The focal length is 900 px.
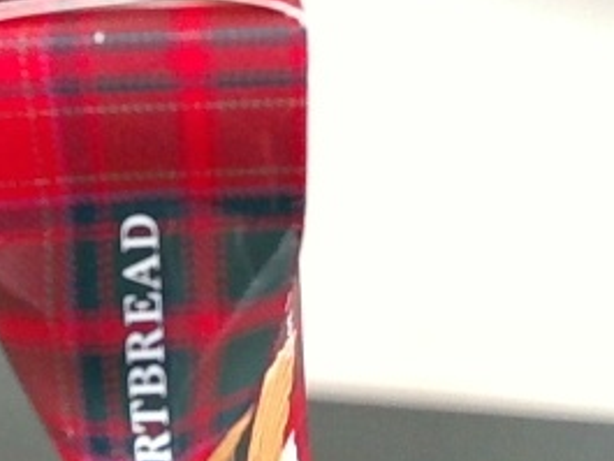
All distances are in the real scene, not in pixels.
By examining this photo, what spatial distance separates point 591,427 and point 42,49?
526 mm

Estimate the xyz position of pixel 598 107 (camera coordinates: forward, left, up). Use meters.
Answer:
(0.502, -0.159, 0.068)

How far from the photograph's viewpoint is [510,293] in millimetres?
515

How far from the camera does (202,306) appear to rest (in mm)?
95

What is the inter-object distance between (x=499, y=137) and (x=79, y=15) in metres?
0.42

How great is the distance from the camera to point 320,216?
47.3 centimetres

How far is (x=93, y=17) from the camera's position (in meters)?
0.08

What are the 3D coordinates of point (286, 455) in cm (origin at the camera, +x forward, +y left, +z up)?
(17.7, 0.4, -4.4)

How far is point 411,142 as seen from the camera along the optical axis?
1.560 feet

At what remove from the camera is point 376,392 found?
0.50 meters

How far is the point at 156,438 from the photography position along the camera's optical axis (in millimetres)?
100

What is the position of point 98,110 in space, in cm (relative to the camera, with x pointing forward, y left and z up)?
(8.6, 2.0, 1.2)

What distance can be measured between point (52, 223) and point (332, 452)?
432 millimetres

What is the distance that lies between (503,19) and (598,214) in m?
0.13

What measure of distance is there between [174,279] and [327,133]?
1.220 ft

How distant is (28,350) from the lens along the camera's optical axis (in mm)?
96

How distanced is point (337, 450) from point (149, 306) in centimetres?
42.4

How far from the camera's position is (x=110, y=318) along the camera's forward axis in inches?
3.71
